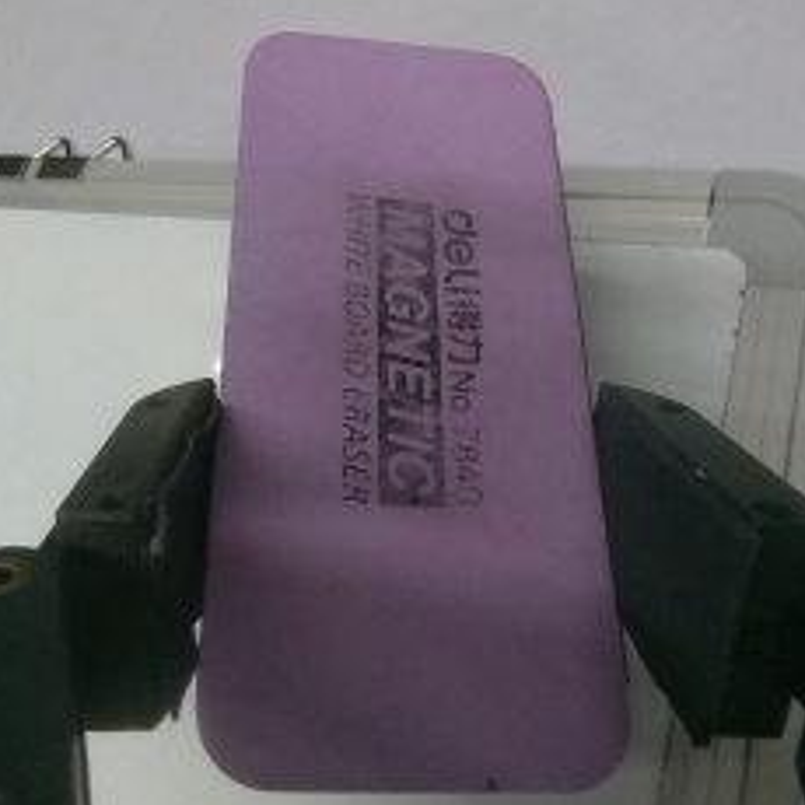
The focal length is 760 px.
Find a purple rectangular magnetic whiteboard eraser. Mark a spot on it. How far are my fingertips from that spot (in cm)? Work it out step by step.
Where the fingertips would meet: at (388, 446), depth ≈ 11.2 cm
Purple rectangular magnetic whiteboard eraser: at (414, 642), depth ≈ 8.4 cm
Forward = object depth − fingertip depth = 8.4 − 11.2 = -2.8 cm
Right of the fingertips ≈ 0.1 cm
Down from the fingertips ≈ 2.0 cm
Distance = √(forward² + right² + down²) = √((-2.8)² + 0.1² + 2.0²) = 3.4 cm
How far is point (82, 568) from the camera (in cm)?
7.0
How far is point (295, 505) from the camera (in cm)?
8.9
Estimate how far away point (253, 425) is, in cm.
9.3
